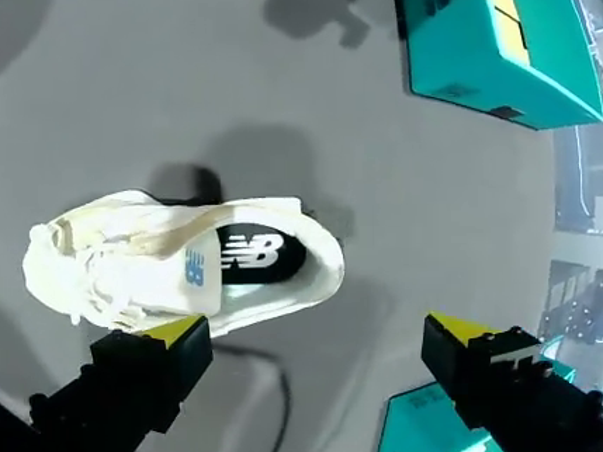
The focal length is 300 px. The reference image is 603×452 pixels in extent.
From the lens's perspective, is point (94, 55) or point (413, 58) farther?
point (413, 58)

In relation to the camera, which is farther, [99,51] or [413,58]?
[413,58]

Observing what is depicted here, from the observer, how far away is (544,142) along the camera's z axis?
387mm

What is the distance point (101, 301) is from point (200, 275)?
0.078 metres

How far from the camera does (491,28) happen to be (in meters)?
0.177

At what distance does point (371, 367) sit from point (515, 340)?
30.7 cm

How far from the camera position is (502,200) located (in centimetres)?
36.4

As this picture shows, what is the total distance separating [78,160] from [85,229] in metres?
0.095

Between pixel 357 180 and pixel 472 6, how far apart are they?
0.221 metres

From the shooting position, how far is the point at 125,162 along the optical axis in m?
0.245

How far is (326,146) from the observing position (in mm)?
293

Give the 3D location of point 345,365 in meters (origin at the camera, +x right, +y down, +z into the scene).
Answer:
(0.050, 0.167, 0.325)

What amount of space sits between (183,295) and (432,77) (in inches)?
12.40

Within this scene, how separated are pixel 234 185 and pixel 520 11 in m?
0.604

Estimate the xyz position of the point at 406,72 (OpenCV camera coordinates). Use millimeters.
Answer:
(125, -184, 307)

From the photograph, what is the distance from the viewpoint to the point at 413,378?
1.165 ft

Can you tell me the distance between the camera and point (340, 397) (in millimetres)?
329

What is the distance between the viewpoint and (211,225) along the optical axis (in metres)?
0.188

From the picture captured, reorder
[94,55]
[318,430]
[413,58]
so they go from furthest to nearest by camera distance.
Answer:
1. [318,430]
2. [413,58]
3. [94,55]

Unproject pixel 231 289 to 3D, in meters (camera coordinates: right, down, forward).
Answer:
(-0.058, 0.053, 0.238)

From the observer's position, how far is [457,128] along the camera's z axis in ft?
1.089

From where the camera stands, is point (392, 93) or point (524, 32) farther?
point (524, 32)

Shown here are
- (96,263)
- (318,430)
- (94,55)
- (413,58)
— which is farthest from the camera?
(318,430)
